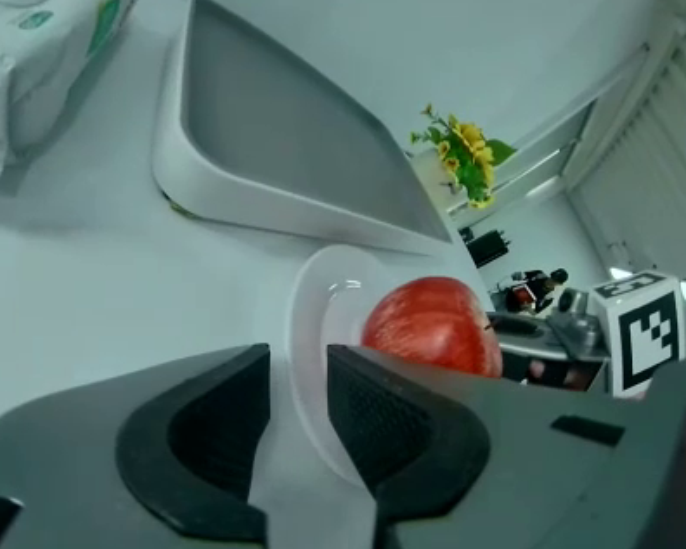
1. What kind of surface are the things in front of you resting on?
They are resting on a smooth white tabletop.
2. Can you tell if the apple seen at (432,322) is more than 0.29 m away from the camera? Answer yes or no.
No
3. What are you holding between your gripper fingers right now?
Nothing, the gripper is open.
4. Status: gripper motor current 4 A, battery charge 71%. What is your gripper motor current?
4 A
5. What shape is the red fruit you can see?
Roughly round
